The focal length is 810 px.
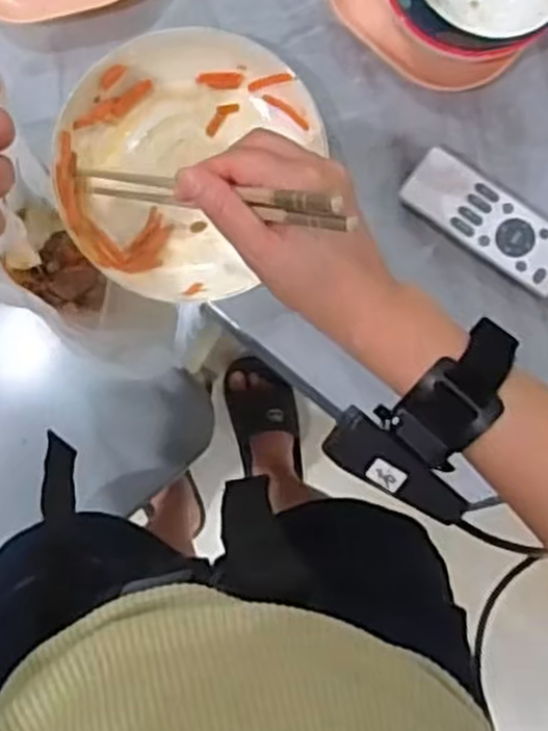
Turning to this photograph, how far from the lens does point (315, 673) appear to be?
0.374m

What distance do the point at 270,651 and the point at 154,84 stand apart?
0.358 m

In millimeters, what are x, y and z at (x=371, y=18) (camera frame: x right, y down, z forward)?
(66, -238, 544)

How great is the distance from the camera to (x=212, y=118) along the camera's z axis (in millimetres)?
537

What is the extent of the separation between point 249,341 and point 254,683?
252mm

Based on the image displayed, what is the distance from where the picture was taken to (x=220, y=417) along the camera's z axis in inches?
49.85

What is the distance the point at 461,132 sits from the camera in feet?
1.855

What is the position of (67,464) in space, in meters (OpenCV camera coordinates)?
(-0.164, 0.076, 0.635)

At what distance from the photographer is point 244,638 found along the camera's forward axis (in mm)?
383

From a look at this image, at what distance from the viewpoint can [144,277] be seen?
0.522 m

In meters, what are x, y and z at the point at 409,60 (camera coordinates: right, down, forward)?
(0.091, -0.208, 0.549)

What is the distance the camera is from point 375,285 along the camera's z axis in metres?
0.406

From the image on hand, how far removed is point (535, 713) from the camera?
4.737 ft

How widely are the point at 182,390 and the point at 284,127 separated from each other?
0.400m

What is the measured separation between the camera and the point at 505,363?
0.409 metres
